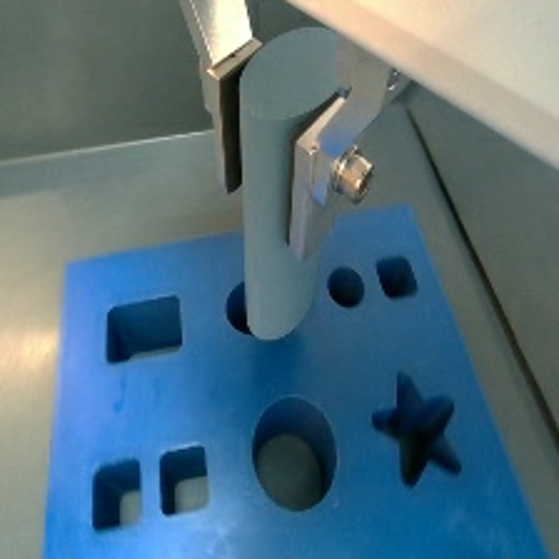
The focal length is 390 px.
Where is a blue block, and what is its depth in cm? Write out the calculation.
Pixel: (165, 395)
Endpoints: (58, 404), (482, 404)
Size in the image = 482 - 58 = 424 px
Physical size: about 22.7 cm
Depth = focal length * physical size / size in the image = 390 * 22.7 / 424 = 20.9 cm
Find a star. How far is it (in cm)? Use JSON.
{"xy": [415, 422], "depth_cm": 22.0}
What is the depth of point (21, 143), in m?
0.344
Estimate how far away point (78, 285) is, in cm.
23.8
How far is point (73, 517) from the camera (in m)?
0.183
